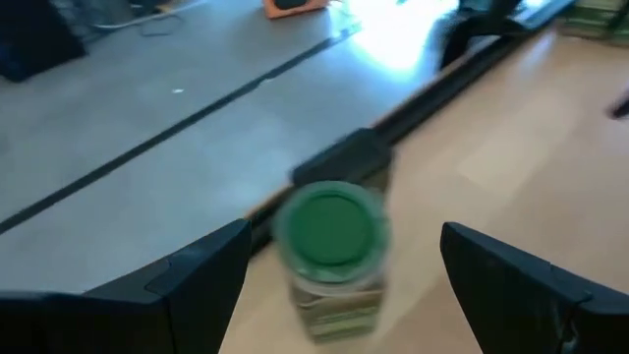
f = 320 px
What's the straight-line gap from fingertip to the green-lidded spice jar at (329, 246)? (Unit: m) 0.013m
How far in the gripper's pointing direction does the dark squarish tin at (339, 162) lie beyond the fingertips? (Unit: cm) 7.3cm
